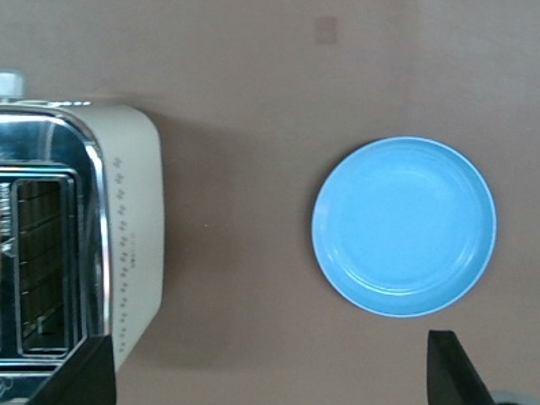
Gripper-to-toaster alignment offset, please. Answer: Left: 16.6 centimetres, then up: 2.5 centimetres
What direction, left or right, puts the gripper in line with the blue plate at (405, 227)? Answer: Right
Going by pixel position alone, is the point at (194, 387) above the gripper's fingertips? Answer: No
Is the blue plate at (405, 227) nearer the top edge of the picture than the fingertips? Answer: Yes
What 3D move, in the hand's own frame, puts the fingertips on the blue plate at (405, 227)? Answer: Right: 11.7 centimetres, then down: 6.5 centimetres, then forward: 41.5 centimetres
